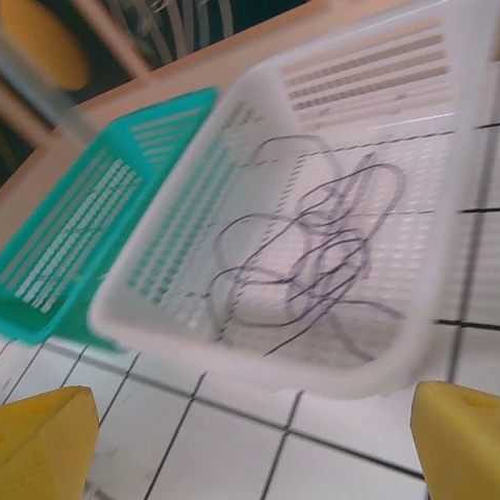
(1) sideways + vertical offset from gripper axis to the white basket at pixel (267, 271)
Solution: right by 1.9 cm, down by 12.0 cm
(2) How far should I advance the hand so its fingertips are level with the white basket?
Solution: approx. 28.1 cm
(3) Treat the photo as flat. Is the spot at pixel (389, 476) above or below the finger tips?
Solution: below
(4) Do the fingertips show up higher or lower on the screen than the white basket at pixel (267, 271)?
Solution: lower
